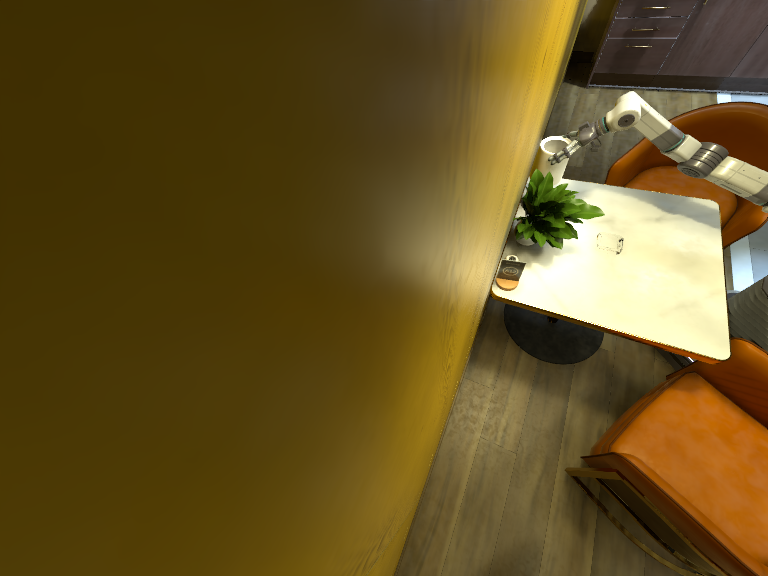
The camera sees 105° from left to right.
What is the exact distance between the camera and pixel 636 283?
1169mm

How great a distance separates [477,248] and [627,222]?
1337 millimetres

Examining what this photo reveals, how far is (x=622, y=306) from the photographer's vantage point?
113.1 centimetres

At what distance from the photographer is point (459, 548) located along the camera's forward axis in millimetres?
1404

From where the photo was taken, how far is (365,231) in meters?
0.095

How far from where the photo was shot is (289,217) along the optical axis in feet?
0.203

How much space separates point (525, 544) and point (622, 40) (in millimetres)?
4071

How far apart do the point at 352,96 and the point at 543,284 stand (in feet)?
4.405

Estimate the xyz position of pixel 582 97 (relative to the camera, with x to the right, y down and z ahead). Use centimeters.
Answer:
(207.5, -199.1, 308.1)

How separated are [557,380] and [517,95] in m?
1.801

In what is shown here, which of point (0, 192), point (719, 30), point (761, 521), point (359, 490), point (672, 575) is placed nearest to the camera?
point (0, 192)

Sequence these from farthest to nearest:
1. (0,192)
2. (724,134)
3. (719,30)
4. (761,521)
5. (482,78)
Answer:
(719,30) → (724,134) → (761,521) → (482,78) → (0,192)

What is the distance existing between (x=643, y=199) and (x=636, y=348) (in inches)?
35.29

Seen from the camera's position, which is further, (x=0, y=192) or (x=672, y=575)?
(x=672, y=575)

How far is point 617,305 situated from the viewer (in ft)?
3.726

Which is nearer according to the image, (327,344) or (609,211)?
(327,344)

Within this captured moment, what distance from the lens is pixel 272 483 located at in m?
0.089

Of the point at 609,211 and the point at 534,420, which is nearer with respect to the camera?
the point at 609,211

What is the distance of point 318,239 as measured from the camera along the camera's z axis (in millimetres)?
73

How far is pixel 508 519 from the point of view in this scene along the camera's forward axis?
143.1 cm

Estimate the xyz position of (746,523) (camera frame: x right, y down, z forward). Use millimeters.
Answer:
(1176, 764, 956)

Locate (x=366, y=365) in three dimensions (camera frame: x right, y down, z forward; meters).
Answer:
(-0.008, 0.035, 0.135)

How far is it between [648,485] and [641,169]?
5.873 ft
